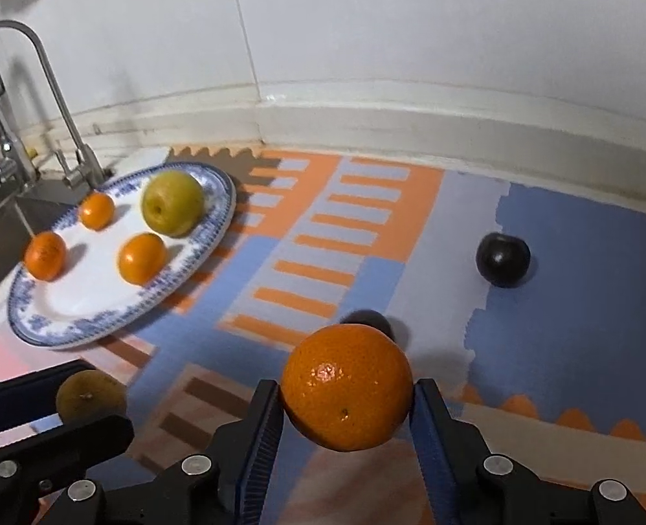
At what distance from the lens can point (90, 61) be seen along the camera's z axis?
43.8cm

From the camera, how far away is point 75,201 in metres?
0.446

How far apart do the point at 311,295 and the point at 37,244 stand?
24.1 cm

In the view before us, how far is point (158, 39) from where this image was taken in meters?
0.372

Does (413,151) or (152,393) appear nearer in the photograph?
(152,393)

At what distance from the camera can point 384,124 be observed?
1.053 feet

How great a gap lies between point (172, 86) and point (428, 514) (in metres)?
0.471

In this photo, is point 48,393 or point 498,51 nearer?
point 48,393

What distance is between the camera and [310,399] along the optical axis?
10.7 cm

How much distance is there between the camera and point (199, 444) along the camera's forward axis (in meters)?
0.166

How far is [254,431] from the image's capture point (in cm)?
9.1

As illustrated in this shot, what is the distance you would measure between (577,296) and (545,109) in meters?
0.155

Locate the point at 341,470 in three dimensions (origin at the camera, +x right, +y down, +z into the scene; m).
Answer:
(0.007, 0.085, 0.149)

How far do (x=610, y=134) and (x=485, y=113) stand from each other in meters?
0.102

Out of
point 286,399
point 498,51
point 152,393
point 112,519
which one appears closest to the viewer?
point 112,519

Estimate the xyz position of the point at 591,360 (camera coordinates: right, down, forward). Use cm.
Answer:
(13.1, 4.7, 16.0)

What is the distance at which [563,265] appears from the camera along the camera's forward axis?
208 millimetres
